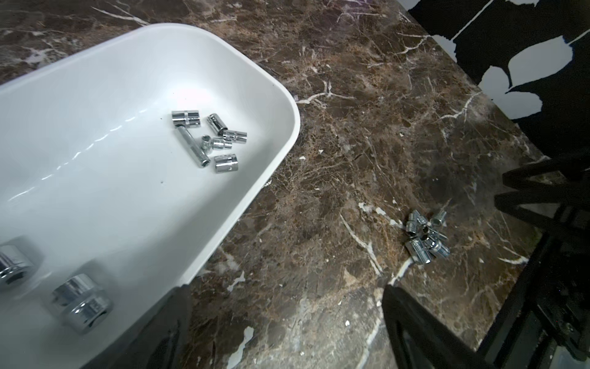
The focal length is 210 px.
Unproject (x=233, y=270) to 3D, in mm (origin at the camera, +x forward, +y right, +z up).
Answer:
(182, -50, -75)

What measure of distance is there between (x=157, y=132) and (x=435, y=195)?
35.0 centimetres

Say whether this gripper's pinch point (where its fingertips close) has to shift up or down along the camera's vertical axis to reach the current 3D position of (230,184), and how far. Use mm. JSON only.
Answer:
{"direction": "up", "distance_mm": 45}

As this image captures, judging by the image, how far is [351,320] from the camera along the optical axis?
19.2cm

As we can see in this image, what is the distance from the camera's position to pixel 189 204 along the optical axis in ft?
0.624

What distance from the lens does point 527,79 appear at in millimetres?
458

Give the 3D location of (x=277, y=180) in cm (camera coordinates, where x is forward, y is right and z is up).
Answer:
(23.0, -1.3, -0.1)

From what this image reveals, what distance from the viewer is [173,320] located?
3.15 inches

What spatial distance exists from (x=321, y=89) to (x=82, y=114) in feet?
0.893

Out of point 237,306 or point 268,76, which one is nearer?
point 237,306

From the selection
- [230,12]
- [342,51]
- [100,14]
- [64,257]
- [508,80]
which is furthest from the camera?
[508,80]

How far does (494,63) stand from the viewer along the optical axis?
1.602 feet

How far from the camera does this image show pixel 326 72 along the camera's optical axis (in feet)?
1.093

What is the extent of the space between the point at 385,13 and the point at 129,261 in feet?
2.096

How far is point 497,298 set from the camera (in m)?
0.246

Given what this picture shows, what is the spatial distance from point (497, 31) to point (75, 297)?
2.609ft

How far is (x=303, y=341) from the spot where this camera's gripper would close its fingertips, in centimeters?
11.2

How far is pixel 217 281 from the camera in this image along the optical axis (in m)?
0.175

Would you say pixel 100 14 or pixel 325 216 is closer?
pixel 325 216

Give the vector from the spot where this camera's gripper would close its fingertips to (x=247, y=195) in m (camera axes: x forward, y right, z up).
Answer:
(0.046, -0.029, 0.040)

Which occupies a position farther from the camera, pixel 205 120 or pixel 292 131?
pixel 205 120

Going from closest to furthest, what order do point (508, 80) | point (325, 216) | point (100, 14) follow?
point (325, 216) < point (100, 14) < point (508, 80)

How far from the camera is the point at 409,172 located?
29.1cm

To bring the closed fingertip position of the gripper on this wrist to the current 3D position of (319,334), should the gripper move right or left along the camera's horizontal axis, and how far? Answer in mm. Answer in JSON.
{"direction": "right", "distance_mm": 26}

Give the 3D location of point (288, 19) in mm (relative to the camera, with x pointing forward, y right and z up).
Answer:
(367, -1, 265)

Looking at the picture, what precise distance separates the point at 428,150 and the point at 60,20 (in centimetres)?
50.8

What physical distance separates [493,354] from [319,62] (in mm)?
406
